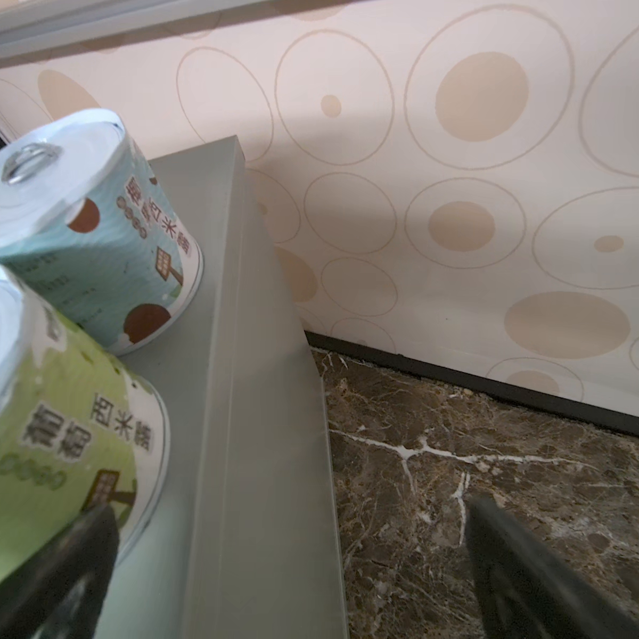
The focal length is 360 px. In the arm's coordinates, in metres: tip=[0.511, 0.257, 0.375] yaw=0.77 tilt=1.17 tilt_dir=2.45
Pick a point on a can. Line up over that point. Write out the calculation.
Can: pixel (62, 209)
Spot straight below the gripper: (376, 602)
Gap right in the image ≈ -0.059 m
Gap up in the image ≈ 0.075 m
Image right, in the arm's axes = (cos(yaw), sin(yaw)) = (cos(0.77), sin(0.77)) = (0.718, 0.696)
Image up, in the arm's axes = (-sin(yaw), cos(yaw)) = (-0.696, 0.718)
Move = gap right × image right + gap up × image up = -0.059 × (0.718, 0.696) + 0.075 × (-0.696, 0.718) = (-0.095, 0.013) m
Target = tip + move = (0.511, 0.257) + (-0.095, 0.013) = (0.416, 0.270) m
Distance to move = √((-0.095)² + 0.013²) = 0.096 m
Lined up before moving (within 0.02 m)? 0.096 ≥ 0.02, so no
